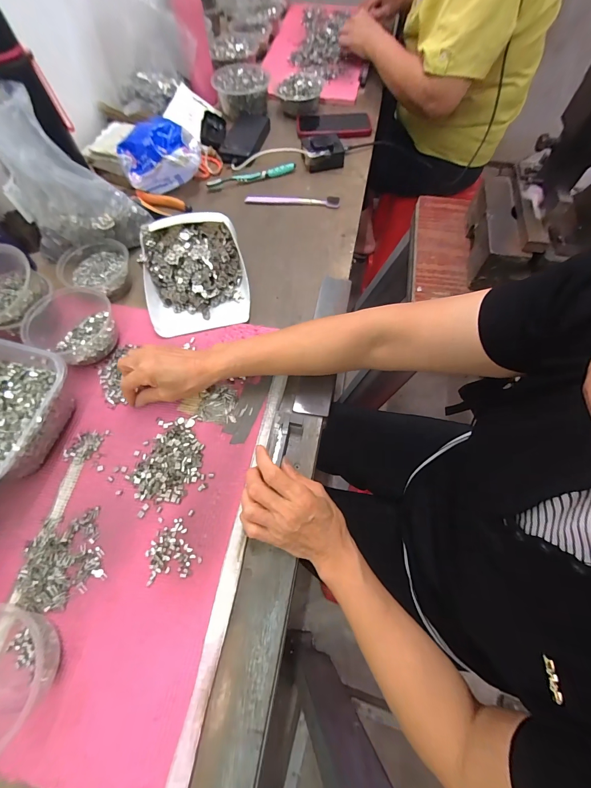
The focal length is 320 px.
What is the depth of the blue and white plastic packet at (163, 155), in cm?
61.0
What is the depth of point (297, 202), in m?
0.625
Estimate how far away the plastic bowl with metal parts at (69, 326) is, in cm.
46.7
